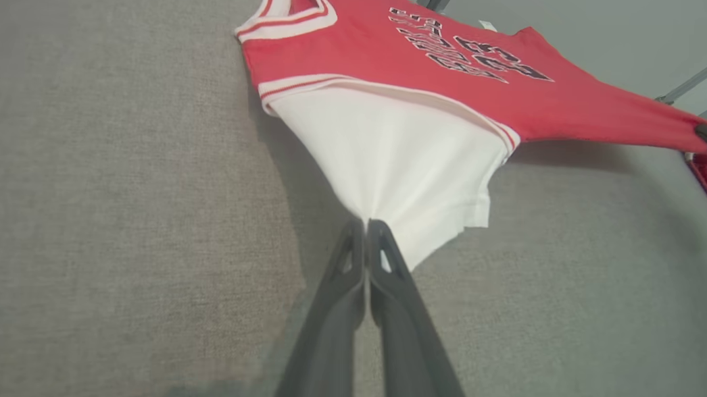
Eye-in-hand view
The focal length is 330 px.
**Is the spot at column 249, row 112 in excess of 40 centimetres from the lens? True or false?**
False.

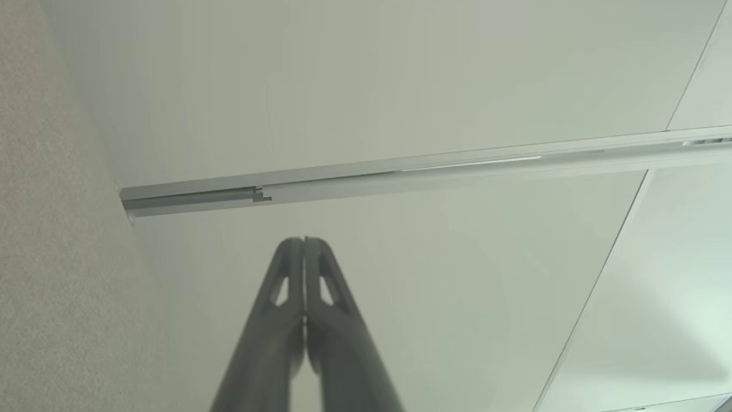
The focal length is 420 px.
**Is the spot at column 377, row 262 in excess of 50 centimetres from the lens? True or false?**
True.

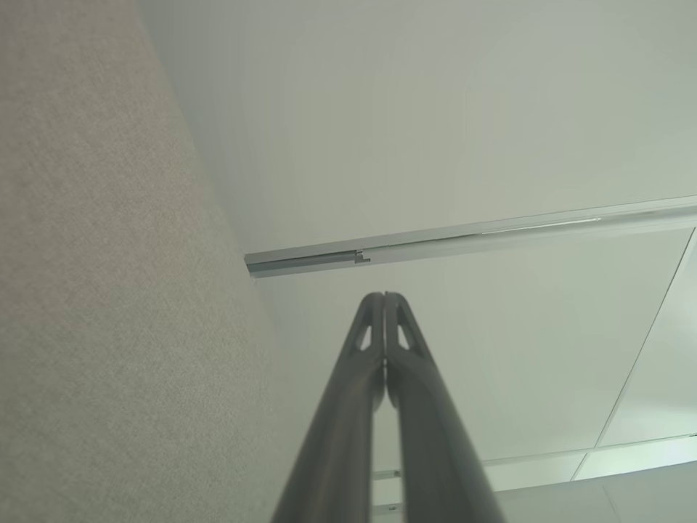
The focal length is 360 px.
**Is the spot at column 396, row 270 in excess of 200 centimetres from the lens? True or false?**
False.

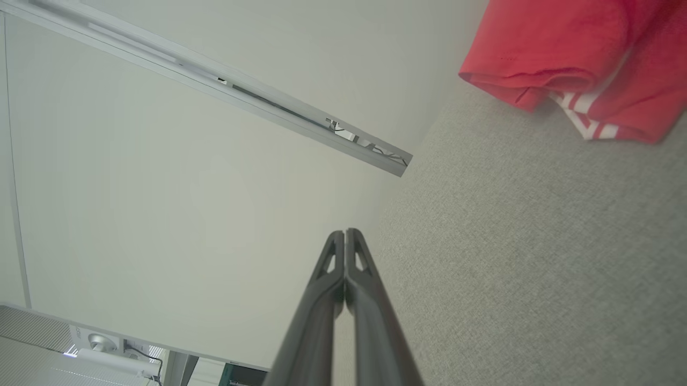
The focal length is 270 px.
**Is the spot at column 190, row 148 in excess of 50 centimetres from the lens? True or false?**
True.

